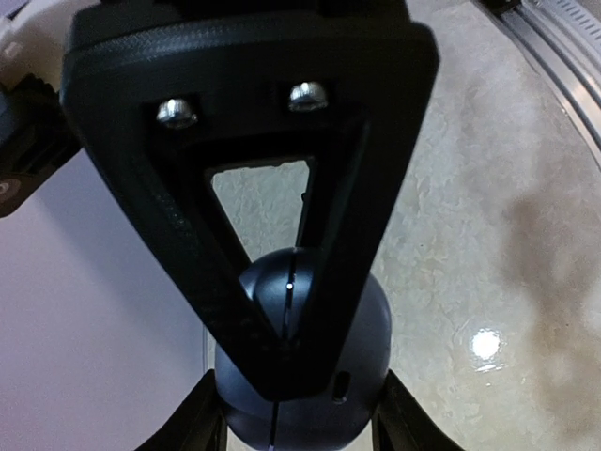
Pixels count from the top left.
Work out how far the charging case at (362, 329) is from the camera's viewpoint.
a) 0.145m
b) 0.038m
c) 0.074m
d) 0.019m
c
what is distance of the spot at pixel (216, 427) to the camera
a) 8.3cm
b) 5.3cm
a
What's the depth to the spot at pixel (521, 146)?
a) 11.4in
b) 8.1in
a
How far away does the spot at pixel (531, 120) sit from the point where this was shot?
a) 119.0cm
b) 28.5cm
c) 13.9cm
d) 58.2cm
b
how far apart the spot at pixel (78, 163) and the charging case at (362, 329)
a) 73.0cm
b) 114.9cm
a
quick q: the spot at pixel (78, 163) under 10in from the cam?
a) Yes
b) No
b
